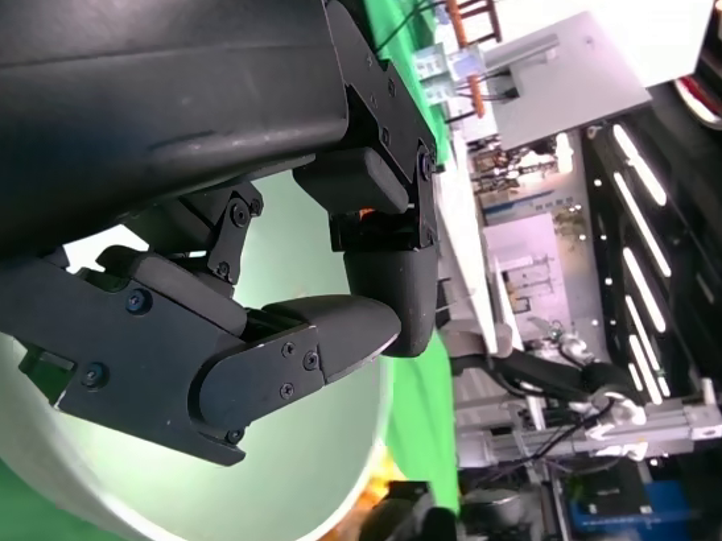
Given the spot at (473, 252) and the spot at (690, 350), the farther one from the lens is the spot at (690, 350).
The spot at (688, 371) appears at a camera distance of 5.63 meters.
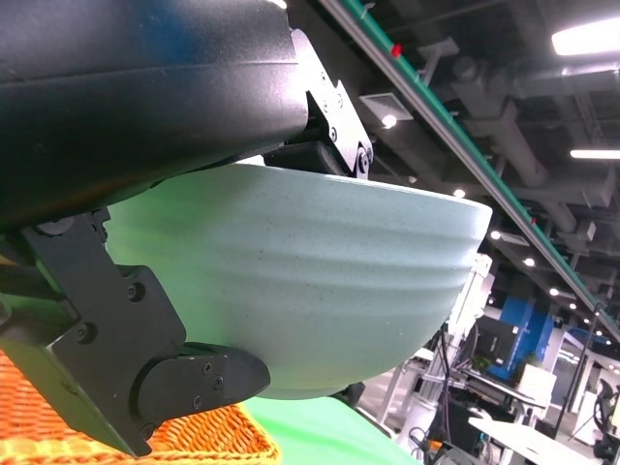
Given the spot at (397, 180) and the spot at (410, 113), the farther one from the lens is the spot at (397, 180).
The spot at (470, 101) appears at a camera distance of 3.69 meters.
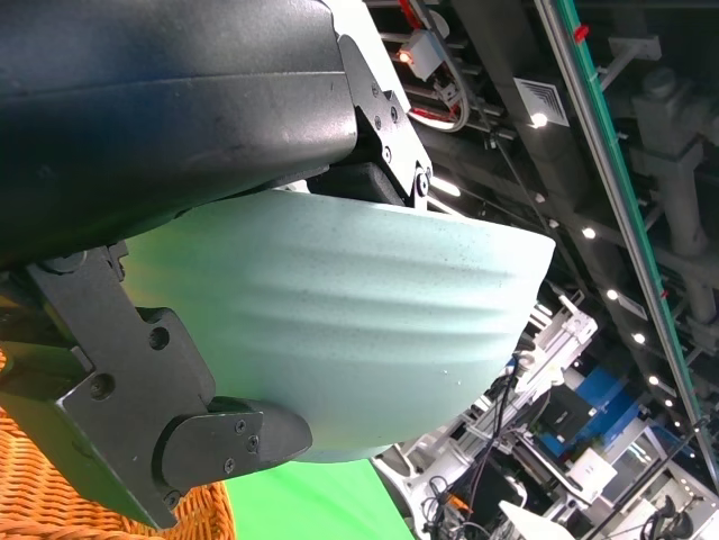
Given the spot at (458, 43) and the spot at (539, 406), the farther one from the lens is the spot at (458, 43).
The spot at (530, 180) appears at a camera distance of 5.12 meters.
